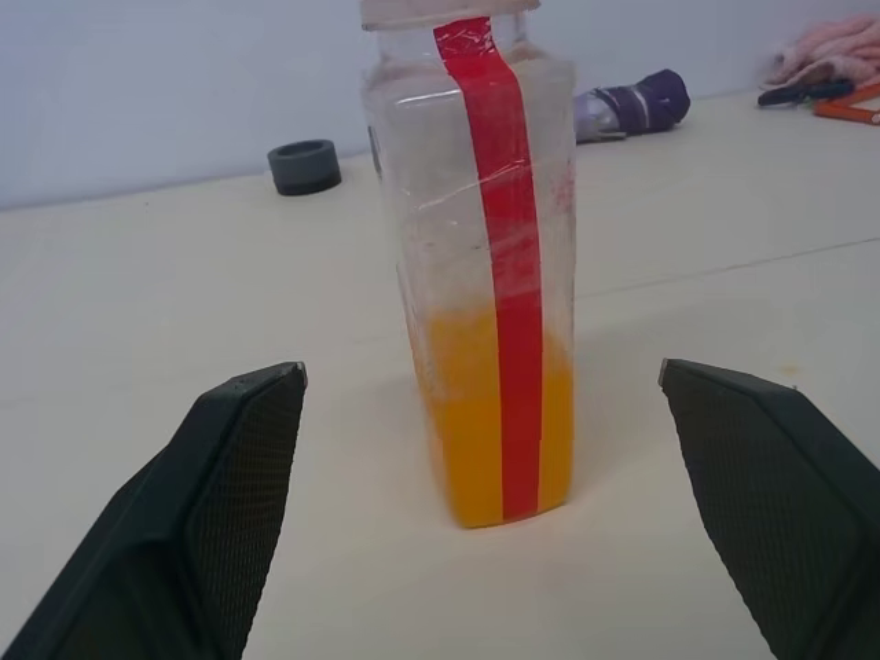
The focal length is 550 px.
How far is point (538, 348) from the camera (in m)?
0.145
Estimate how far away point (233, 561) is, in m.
0.069
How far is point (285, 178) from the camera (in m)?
0.507
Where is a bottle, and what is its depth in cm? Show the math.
Pixel: (483, 275)
Edges: (396, 264), (575, 261)
Apparent span = √((575 - 396)² + (264 - 261)²) = 179 px
Physical span ≈ 4.5 cm
Distance from the camera = focal length × physical span / apparent span = 550 × 4.5 / 179 = 13.8 cm
